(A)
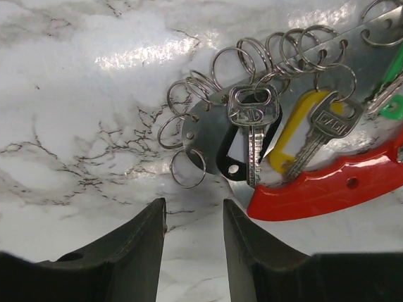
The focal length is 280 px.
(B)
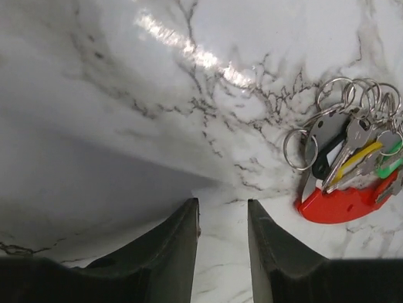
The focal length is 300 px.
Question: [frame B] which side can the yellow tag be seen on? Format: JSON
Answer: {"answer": "right"}

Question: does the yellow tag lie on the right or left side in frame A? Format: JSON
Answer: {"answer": "right"}

